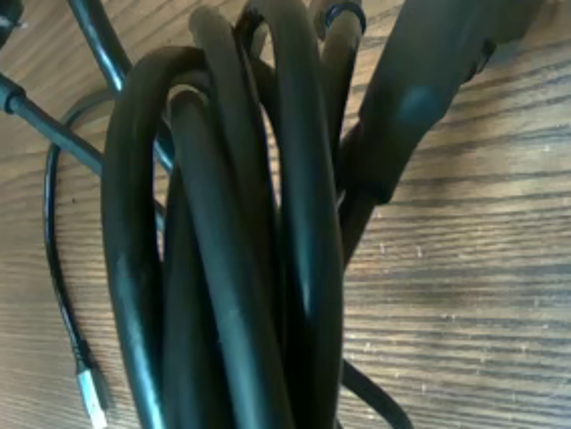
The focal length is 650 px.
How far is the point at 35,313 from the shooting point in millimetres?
356

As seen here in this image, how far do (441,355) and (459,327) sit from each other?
1.1cm

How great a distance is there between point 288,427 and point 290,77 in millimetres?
42

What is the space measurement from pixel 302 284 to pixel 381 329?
0.142 meters

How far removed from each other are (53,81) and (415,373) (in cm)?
20.9

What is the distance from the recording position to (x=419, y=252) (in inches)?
7.62

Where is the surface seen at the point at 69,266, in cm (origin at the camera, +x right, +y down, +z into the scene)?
(-10.7, 2.6, 32.3)

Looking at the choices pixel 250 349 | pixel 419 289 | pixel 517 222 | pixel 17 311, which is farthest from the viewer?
pixel 17 311

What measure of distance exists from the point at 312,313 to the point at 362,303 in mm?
143

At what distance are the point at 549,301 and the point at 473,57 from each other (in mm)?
81

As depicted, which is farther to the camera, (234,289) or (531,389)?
(531,389)

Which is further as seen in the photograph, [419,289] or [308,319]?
[419,289]

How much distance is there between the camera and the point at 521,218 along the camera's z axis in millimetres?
172

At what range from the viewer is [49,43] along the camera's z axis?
0.297m

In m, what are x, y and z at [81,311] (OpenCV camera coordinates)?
(-0.101, 0.048, 0.324)

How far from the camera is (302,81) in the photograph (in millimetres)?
81

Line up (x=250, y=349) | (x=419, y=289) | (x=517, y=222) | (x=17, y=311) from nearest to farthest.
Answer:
(x=250, y=349) < (x=517, y=222) < (x=419, y=289) < (x=17, y=311)

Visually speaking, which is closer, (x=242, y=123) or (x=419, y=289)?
(x=242, y=123)

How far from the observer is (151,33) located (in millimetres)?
250

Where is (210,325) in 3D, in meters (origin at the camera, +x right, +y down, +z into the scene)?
(-0.008, 0.011, 0.068)

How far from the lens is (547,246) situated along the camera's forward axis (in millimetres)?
169

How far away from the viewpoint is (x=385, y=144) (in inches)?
4.42

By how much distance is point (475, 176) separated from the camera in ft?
0.582
